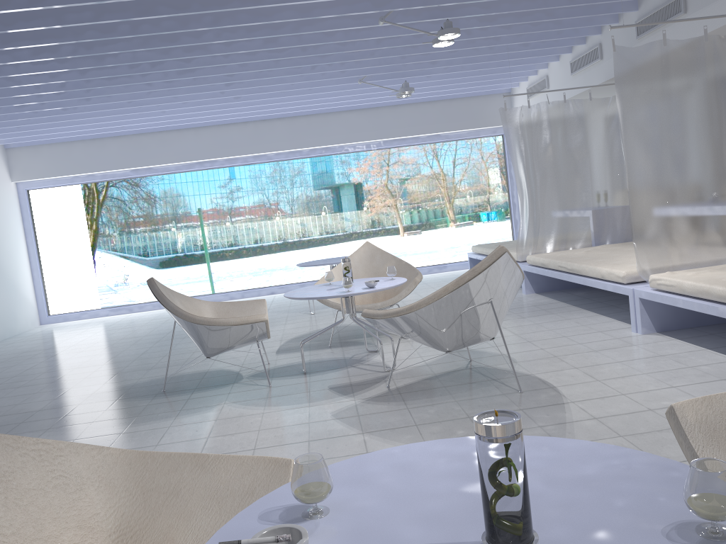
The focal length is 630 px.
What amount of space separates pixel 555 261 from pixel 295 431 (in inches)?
127

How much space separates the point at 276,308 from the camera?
7.54 m

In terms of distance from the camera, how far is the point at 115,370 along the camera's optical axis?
5016 mm

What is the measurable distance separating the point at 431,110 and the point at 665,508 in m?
8.44

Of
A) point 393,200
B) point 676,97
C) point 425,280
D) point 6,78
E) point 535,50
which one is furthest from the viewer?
point 393,200

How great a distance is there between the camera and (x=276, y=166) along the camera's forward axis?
34.6ft

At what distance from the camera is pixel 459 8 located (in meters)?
4.99

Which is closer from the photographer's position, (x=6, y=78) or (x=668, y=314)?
(x=668, y=314)

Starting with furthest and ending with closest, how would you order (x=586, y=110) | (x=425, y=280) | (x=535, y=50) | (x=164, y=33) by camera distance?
(x=425, y=280), (x=535, y=50), (x=586, y=110), (x=164, y=33)

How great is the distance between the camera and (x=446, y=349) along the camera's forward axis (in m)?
3.34

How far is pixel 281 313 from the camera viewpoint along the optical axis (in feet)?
23.2

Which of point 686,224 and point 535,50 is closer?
point 686,224

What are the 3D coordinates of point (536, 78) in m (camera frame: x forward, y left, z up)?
(7.96, -2.19, 2.45)

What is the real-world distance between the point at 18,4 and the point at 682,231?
4.36 metres

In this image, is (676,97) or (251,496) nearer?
(251,496)

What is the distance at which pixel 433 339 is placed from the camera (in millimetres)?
3308

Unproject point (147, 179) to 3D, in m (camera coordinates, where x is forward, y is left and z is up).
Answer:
(10.38, 3.55, 1.53)

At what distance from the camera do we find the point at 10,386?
16.1ft

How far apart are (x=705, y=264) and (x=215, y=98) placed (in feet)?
16.8

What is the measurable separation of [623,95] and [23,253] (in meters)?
7.85

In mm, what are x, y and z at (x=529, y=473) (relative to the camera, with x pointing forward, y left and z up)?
(1059, -280, -340)

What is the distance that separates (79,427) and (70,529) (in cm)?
242

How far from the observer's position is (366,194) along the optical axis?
10.7 m
